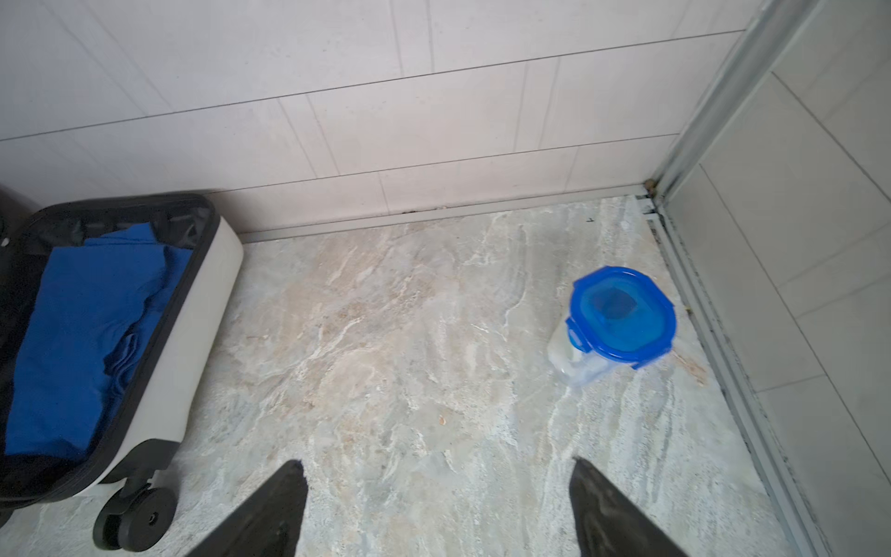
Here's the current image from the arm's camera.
The side-to-side move that centers the gripper on the blue lid is 180 millimetres to the right.
To be level with the blue lid, the gripper must still advance 182 millimetres.
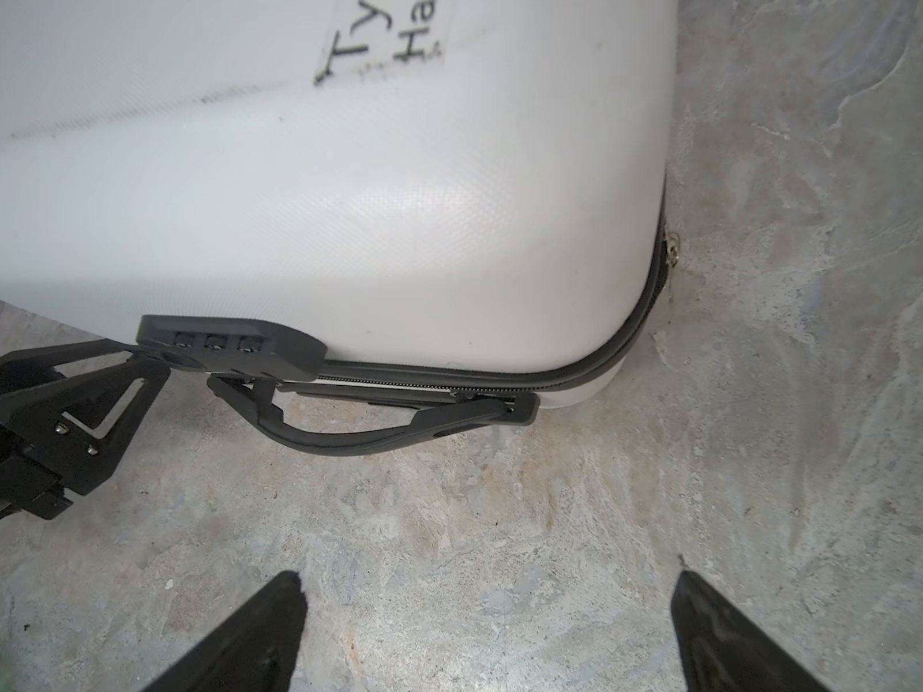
The side-to-side move that centers the gripper on the black lettering near (361, 22) is 26 millimetres to the left.
To be level with the handle, the gripper must still advance 89 millimetres.
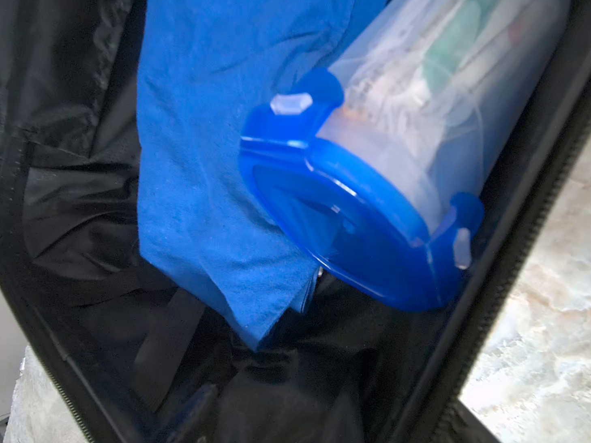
The side-to-side move that centers the gripper on the blue cloth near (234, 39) is 45 millimetres to the left.
To be level with the blue cloth, the gripper must still advance 128 millimetres.
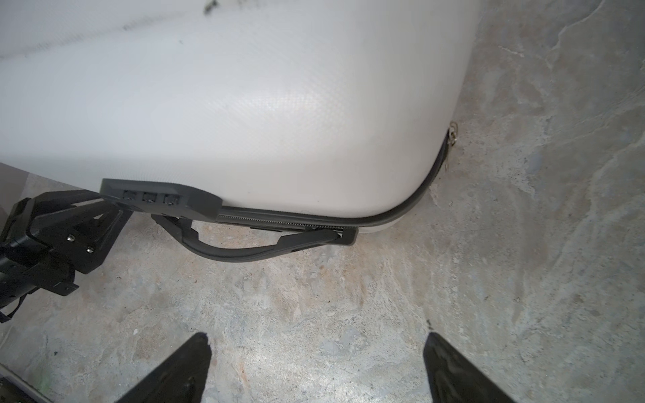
To be level with the handle near (307, 239), the gripper must still advance 79 millimetres.
